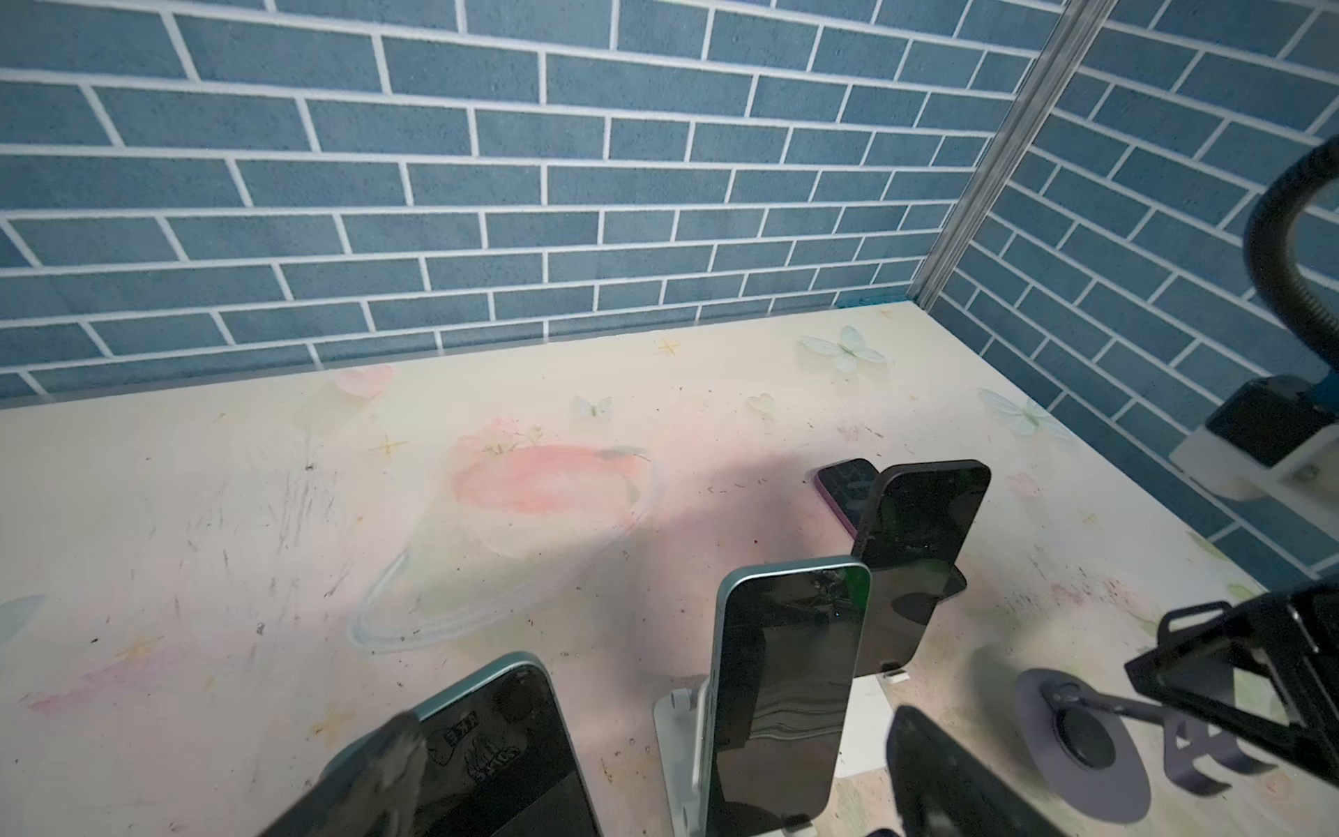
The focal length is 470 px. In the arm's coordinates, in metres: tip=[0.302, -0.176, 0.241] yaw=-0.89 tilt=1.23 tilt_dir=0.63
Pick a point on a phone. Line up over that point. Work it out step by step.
Phone: at (788, 608)
Where the gripper would land: below the image
Gap right in the image ~ 0.073 m
Gap up in the image ~ 0.066 m
Image right, in the arm's axes = (cos(yaw), sin(yaw)) = (cos(-0.89), sin(-0.89)) = (0.629, -0.777)
Image up, in the arm's axes = (-sin(yaw), cos(yaw)) = (0.777, 0.629)
Move = gap right * image right + gap up * image up = 0.073 * (0.629, -0.777) + 0.066 * (0.777, 0.629) = (0.097, -0.015) m
Target = tip + move = (0.302, -0.176) + (0.097, -0.015) = (0.399, -0.191) m
Distance to move = sqrt(0.097**2 + (-0.015)**2) = 0.098 m
Lined up already (within 0.02 m)? 0.098 >= 0.02, so no
